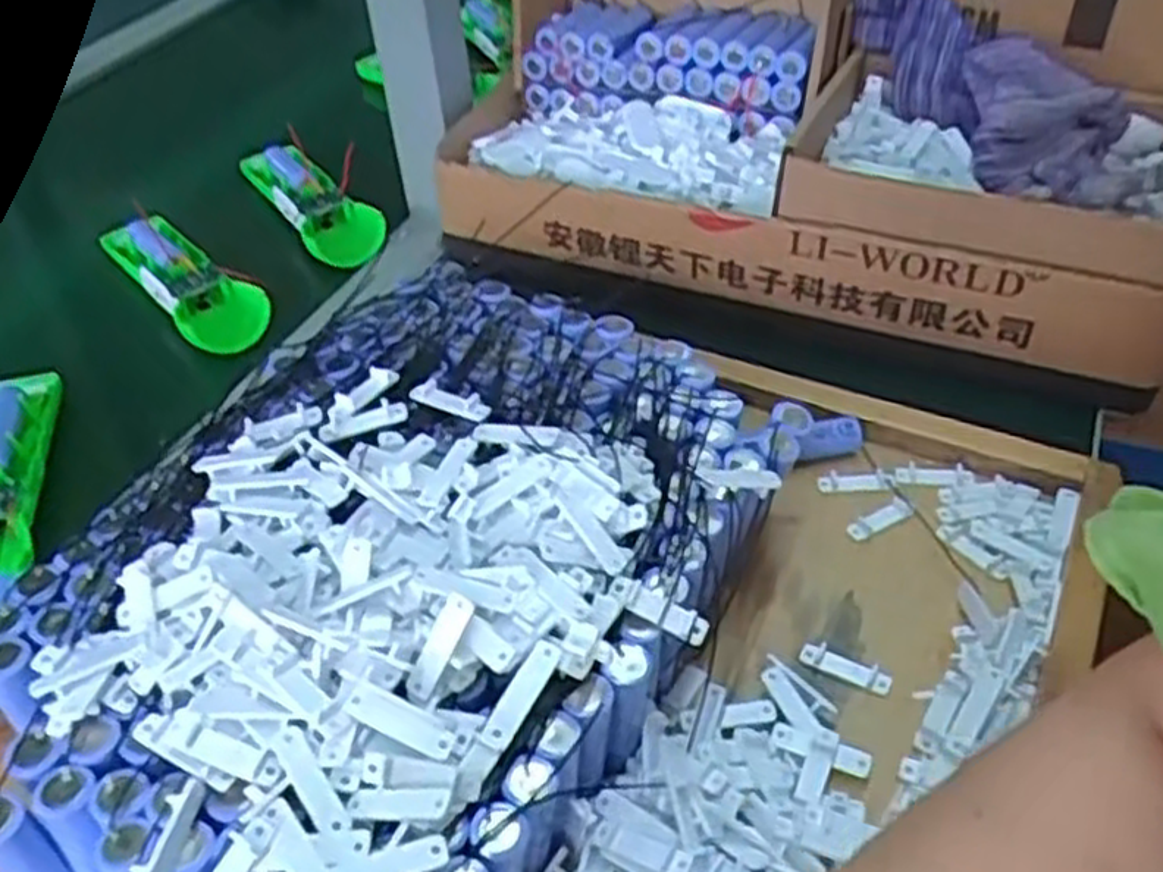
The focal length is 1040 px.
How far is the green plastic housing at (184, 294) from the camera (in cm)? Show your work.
Edge pixels: (106, 232), (259, 341)
Physical size ≈ 12.1 cm
Apparent size = sqrt((259 - 106)^2 + (341 - 232)^2) = 188 px
Distance from the camera = focal length * physical size / apparent size = 1040 * 12.1 / 188 = 66.9 cm
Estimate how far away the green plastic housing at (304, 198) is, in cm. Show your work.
Edge pixels: (245, 157), (374, 256)
Physical size ≈ 11.7 cm
Apparent size = sqrt((374 - 245)^2 + (256 - 157)^2) = 163 px
Distance from the camera = focal length * physical size / apparent size = 1040 * 11.7 / 163 = 74.7 cm
